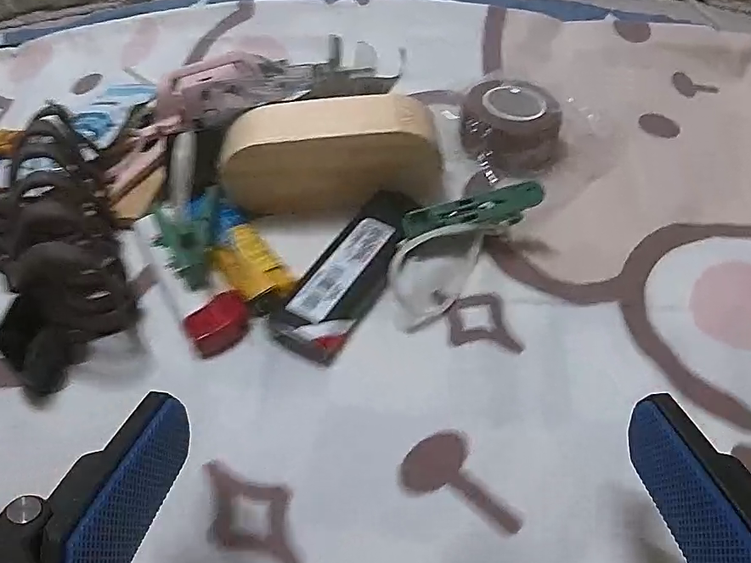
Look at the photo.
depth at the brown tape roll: 9 inches
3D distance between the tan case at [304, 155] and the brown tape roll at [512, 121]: 4 inches
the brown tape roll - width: 2 inches
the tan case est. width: 2 inches
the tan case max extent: 3 inches
